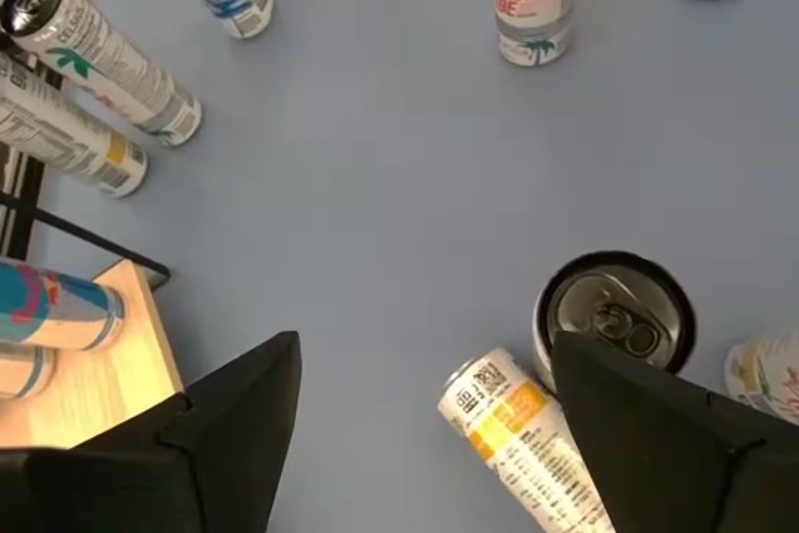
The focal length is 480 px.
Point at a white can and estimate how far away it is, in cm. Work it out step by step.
Location: (36, 121)
Opposite edges: (22, 151), (55, 89)
Apparent size = √((55 − 22)² + (151 − 89)²) = 70 px
Actual size ≈ 5.5 cm
Distance = focal length × actual size ÷ apparent size = 480 × 5.5 ÷ 70 = 37.7 cm
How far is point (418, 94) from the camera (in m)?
0.42
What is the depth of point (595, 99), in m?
0.38
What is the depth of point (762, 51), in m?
0.35
